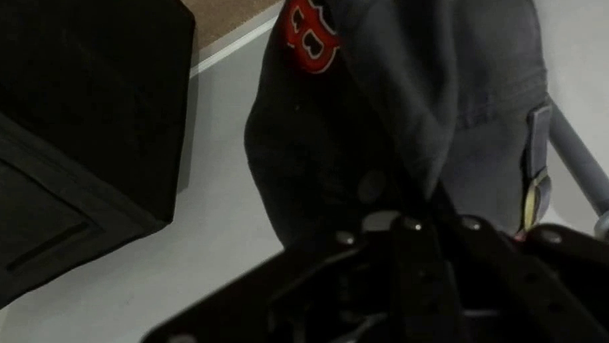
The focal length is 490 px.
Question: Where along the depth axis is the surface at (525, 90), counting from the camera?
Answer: 183 mm

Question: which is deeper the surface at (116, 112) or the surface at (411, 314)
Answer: the surface at (116, 112)

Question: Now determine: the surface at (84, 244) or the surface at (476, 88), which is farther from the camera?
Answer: the surface at (84, 244)

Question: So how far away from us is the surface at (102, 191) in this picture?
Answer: 830 mm

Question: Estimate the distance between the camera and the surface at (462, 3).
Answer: 181 mm

